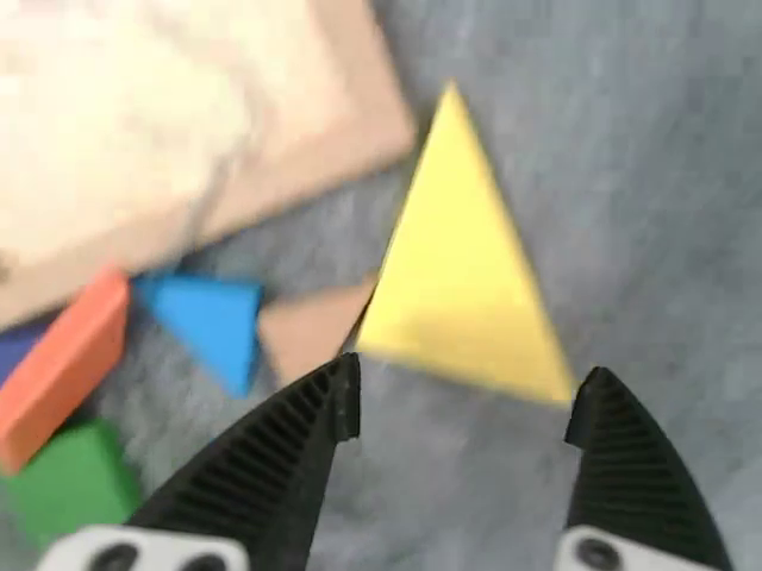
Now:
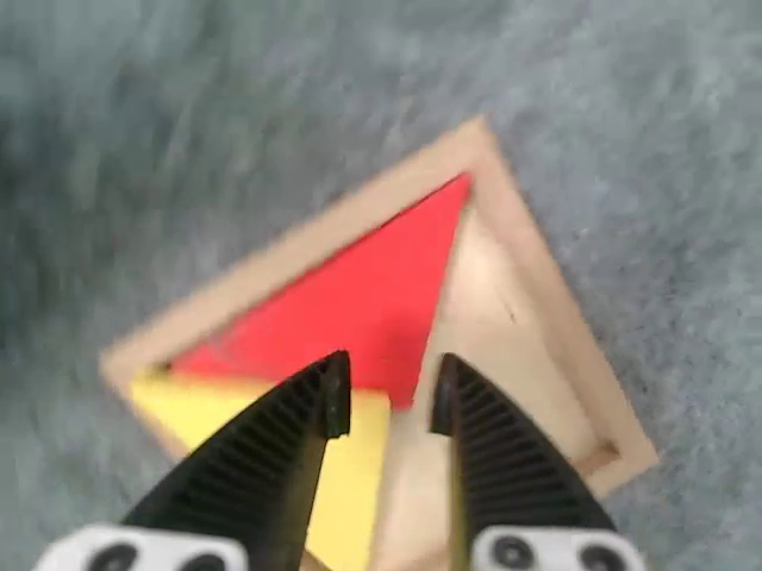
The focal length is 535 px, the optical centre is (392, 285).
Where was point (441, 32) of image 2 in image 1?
out of view
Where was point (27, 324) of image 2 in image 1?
out of view
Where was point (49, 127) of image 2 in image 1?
out of view
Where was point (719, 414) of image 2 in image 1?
[506, 125]
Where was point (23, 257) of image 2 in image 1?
out of view
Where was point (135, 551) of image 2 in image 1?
on the gripper
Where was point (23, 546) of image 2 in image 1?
out of view
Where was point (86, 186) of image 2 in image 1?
out of view
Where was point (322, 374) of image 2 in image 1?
on the gripper
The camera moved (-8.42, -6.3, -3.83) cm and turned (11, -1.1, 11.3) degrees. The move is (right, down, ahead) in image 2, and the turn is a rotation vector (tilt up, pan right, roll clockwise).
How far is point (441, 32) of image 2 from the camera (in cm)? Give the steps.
Match in image 1: out of view, so can't triangulate
Depth by eye: about 14.4 cm
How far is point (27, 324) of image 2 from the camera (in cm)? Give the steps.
Match in image 1: out of view, so can't triangulate
Depth by eye: about 14.8 cm
